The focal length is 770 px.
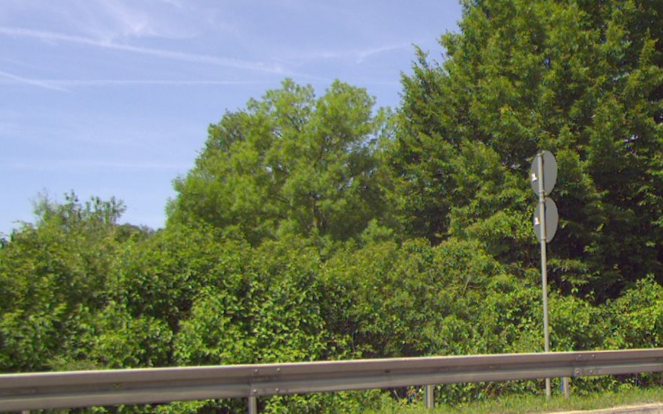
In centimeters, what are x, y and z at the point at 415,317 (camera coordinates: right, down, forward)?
(132, 165, 1193)

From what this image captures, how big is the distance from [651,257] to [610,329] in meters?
3.19

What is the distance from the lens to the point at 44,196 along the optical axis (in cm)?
4184

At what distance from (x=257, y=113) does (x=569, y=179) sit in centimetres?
1742

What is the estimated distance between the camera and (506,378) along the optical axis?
400 inches

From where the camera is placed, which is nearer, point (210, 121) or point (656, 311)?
point (656, 311)

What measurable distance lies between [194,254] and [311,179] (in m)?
15.2

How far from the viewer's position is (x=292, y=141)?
26.7 m

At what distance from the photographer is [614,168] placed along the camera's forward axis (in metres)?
15.5

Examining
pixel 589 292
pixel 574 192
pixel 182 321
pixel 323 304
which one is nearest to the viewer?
pixel 182 321

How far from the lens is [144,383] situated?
7169mm

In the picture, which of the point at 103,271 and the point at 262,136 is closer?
the point at 103,271

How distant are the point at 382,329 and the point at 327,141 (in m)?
16.1

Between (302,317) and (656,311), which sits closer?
(302,317)

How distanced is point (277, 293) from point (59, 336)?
2.74 m

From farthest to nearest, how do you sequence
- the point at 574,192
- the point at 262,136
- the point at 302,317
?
the point at 262,136 > the point at 574,192 > the point at 302,317

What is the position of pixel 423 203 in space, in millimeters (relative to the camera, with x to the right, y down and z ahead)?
(2121, -75, 17628)

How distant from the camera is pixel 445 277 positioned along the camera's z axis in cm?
1277

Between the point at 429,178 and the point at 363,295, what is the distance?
182 inches

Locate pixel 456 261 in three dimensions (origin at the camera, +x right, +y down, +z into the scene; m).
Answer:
(2.13, 0.87, 13.02)

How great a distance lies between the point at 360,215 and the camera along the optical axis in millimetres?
27724

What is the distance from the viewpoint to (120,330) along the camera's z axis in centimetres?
976

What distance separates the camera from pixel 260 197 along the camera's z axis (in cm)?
2791
